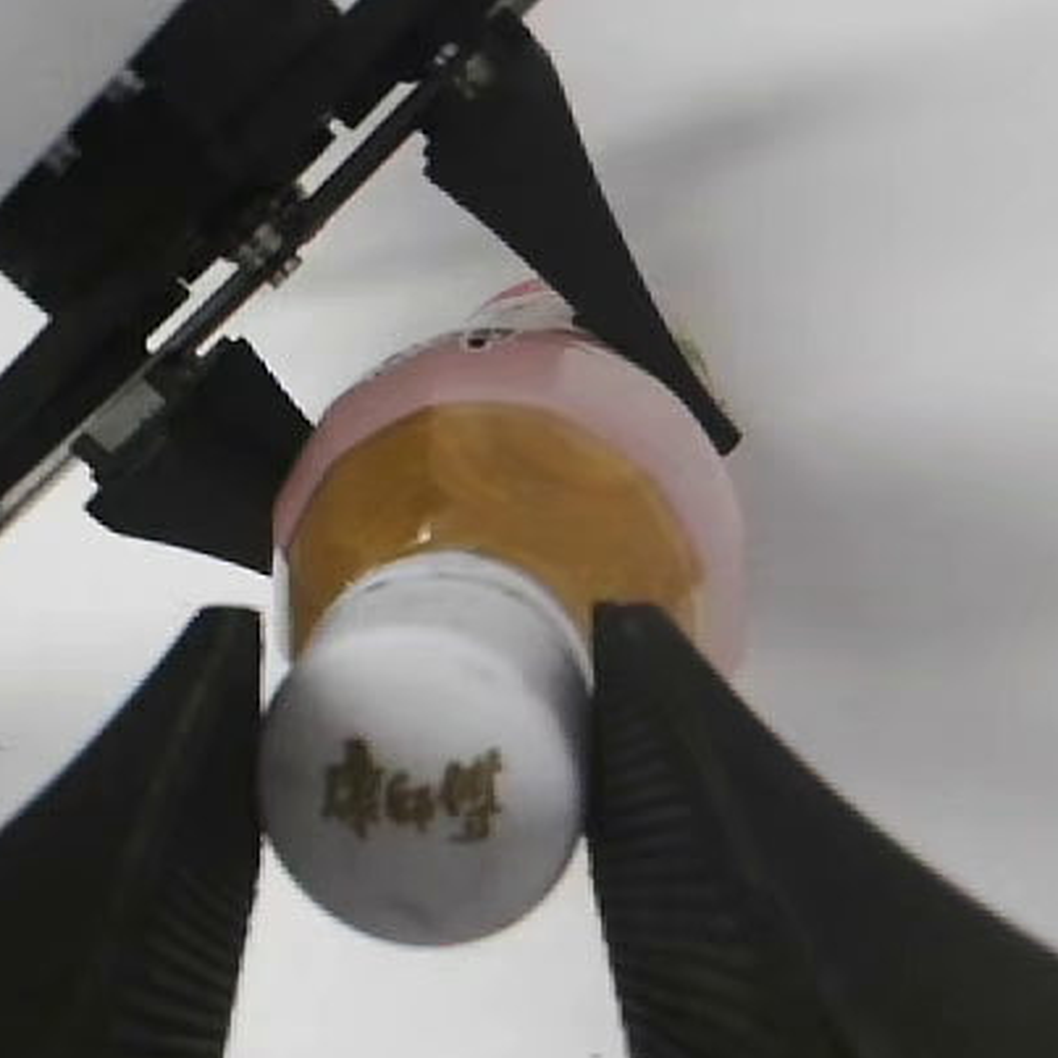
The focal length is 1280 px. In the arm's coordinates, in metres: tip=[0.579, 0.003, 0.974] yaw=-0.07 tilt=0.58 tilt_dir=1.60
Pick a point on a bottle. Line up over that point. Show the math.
Bottle: pixel (510, 481)
Where the gripper would land: (432, 703)
Offset right in the picture ~ 0.007 m
Offset up in the picture ~ 0.023 m
Picture right, in the arm's axes = (cos(yaw), sin(yaw)) = (cos(-0.07), sin(-0.07)) = (0.998, -0.070)
Picture up, in the arm's axes = (-sin(yaw), cos(yaw)) = (0.070, 0.998)
Move = offset right * picture right + offset up * picture up = 0.007 * (0.998, -0.070) + 0.023 * (0.070, 0.998) = (0.009, 0.022) m
New position = tip + move = (0.579, 0.003) + (0.009, 0.022) = (0.588, 0.025) m
Distance to move = sqrt(0.009**2 + 0.022**2) = 0.024 m
Already lined up (within 0.02 m)? 0.024 >= 0.02, so no
